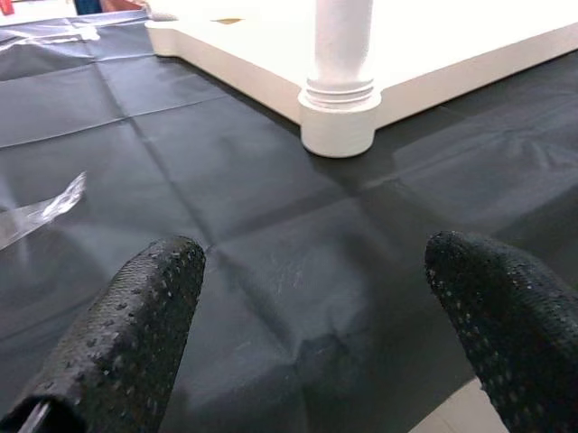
The surface at (x=521, y=98) — depth? Round it.
~12 inches
I'm trying to tell which is farther from the camera, the surface at (x=105, y=187) or the surface at (x=169, y=110).
The surface at (x=169, y=110)
I want to know how far the surface at (x=413, y=214) is from the camera. Round it.
~8 inches
When you look at this picture and think about how far things are from the camera, which would you say is nearer, the surface at (x=392, y=109) or the surface at (x=488, y=315)?
The surface at (x=488, y=315)
How far apart, point to point, are the surface at (x=521, y=98) and the surface at (x=355, y=400)? Round it.
~12 inches
how far is the surface at (x=105, y=187) from the surface at (x=488, y=315) in real life
Round it.
~9 inches
Could you estimate how far the surface at (x=355, y=400) is from the camera? Round it.
~5 inches
Estimate, in the real 3D scene, the distance from the surface at (x=392, y=109) to the surface at (x=169, y=110). Round it.
~7 inches
